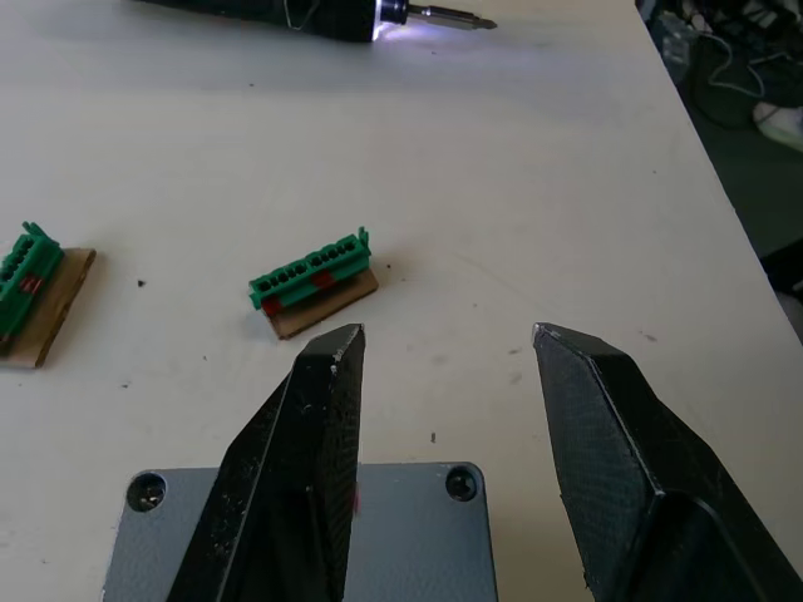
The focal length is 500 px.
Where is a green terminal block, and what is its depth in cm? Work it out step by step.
Pixel: (341, 260)
Edge pixels: (252, 303), (366, 246)
Span in pixels = sqrt((366 - 252)^2 + (303 - 246)^2) = 127 px
Physical span ≈ 4.7 cm
Distance = focal length * physical span / span in pixels = 500 * 4.7 / 127 = 18.5 cm
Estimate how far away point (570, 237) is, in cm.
22.0
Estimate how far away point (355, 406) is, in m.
0.090
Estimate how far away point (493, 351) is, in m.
0.187
